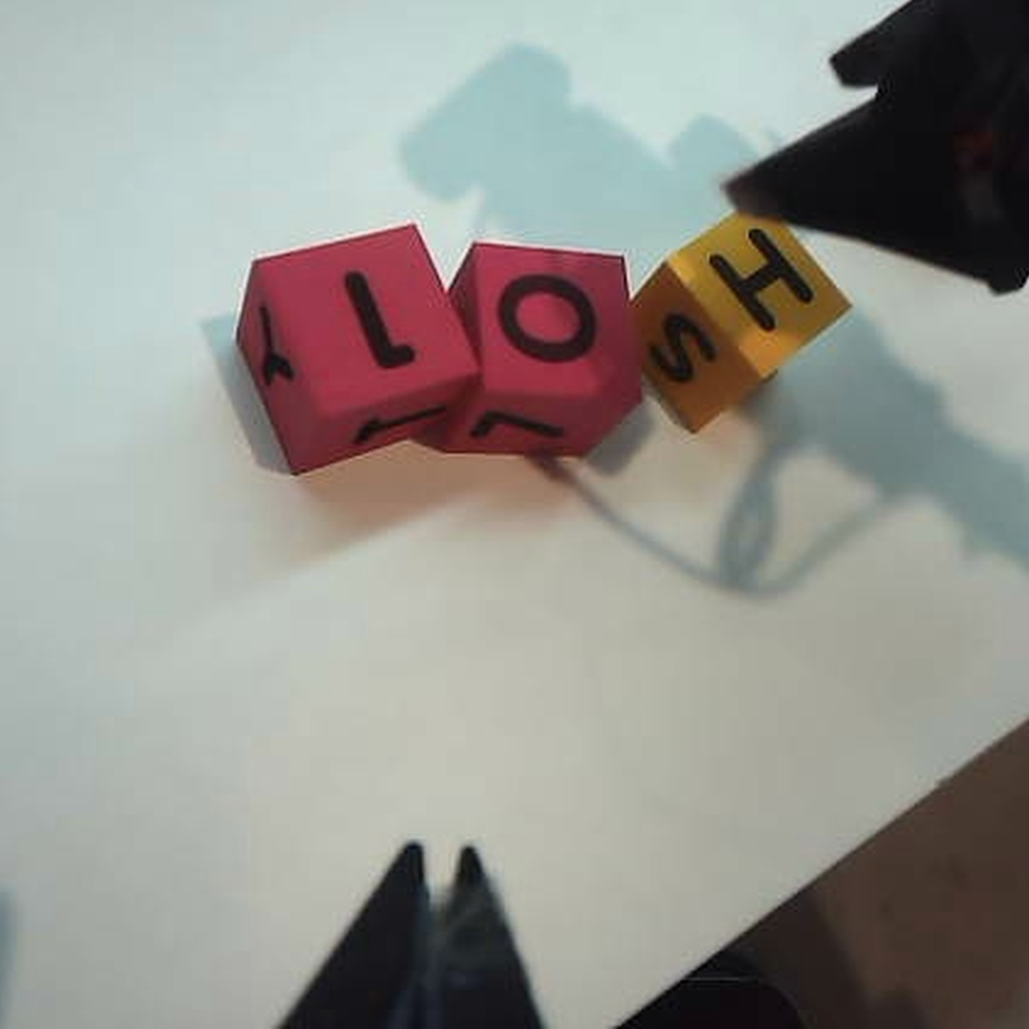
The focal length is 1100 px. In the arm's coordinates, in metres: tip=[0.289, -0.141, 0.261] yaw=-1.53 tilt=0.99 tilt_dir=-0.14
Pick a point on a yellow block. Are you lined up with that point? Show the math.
Yellow block: at (737, 298)
Going straight down, the gripper lands at: (270, 959)
Offset right in the picture ≈ 0.110 m
Offset up in the picture ≈ 0.181 m
Picture right, in the arm's axes = (cos(yaw), sin(yaw)) = (cos(-1.53), sin(-1.53)) = (0.041, -0.999)
Picture up, in the arm's axes = (-sin(yaw), cos(yaw)) = (0.999, 0.041)
Move = offset right · picture right + offset up · picture up = 0.110 · (0.041, -0.999) + 0.181 · (0.999, 0.041) = (0.185, -0.102) m
Goal = tip + move = (0.289, -0.141) + (0.185, -0.102) = (0.474, -0.243) m
Length of the move = √(0.185² + (-0.102)²) = 0.211 m
Lined up (within 0.02 m)? 0.211 ≥ 0.02, so no
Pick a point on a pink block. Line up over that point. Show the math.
Pink block: at (354, 345)
Going straight down, the gripper lands at: (270, 959)
Offset right in the picture ≈ -0.001 m
Offset up in the picture ≈ 0.146 m
Picture right, in the arm's axes = (cos(yaw), sin(yaw)) = (cos(-1.53), sin(-1.53)) = (0.041, -0.999)
Picture up, in the arm's axes = (-sin(yaw), cos(yaw)) = (0.999, 0.041)
Move = offset right · picture right + offset up · picture up = -0.001 · (0.041, -0.999) + 0.146 · (0.999, 0.041) = (0.146, 0.007) m
Goal = tip + move = (0.289, -0.141) + (0.146, 0.007) = (0.435, -0.134) m
Length of the move = √(0.146² + 0.007²) = 0.146 m
Lined up to begin with (within 0.02 m)? 0.146 ≥ 0.02, so no
